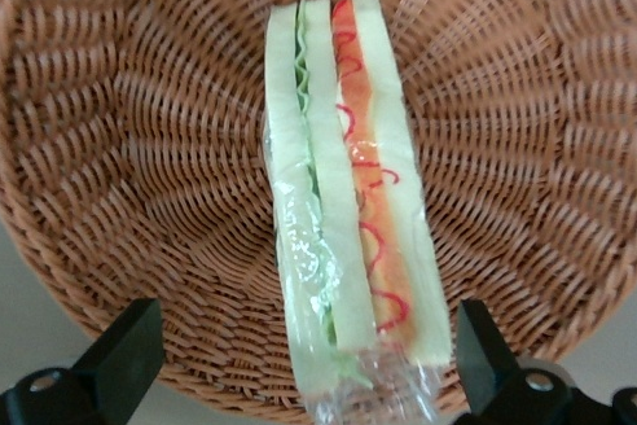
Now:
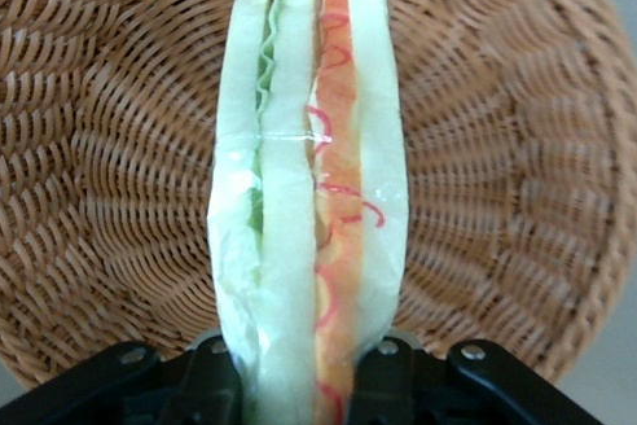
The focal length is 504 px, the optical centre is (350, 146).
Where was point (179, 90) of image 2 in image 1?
[222, 29]
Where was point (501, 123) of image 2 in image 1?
[546, 67]
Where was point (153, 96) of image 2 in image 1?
[196, 36]
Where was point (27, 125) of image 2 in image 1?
[74, 63]
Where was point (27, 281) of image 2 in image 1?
[74, 219]
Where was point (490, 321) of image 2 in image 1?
[528, 269]
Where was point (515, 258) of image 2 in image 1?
[556, 205]
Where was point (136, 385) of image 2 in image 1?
on the gripper
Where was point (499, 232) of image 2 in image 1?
[539, 180]
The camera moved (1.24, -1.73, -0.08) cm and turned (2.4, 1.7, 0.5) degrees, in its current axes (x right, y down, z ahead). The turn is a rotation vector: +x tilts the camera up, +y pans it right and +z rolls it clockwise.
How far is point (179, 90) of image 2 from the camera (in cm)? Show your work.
Same point in image 1: (222, 29)
Lens distortion: small
With the camera's turn undone = (222, 29) rotated by (-2.4, -1.7, -0.5) degrees = (206, 51)
Parallax in y = 51 − 90 = -39 px
Pixels from centre = 51 − 146 = -95 px
Depth = (focal length × move down − pixels from centre × move ahead) ÷ parallax = (504 × (-1.73) − (-95) × (-0.08)) ÷ (-39) = (-871.92 − 7.6) ÷ (-39) = -879.52 ÷ (-39) = 22.6 cm
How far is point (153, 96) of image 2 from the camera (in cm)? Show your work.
Same point in image 1: (196, 36)
Lens distortion: small
With the camera's turn undone = (196, 36) rotated by (-2.4, -1.7, -0.5) degrees = (180, 58)
Parallax in y = 58 − 96 = -38 px
Pixels from centre = 58 − 146 = -88 px
Depth = (focal length × move down − pixels from centre × move ahead) ÷ parallax = (504 × (-1.73) − (-88) × (-0.08)) ÷ (-38) = (-871.92 − 7.04) ÷ (-38) = -878.96 ÷ (-38) = 23.1 cm
